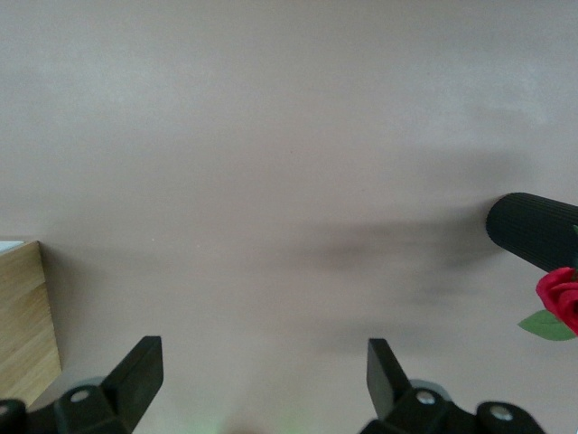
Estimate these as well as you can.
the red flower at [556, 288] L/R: Right.
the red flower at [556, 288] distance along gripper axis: 0.08 metres.
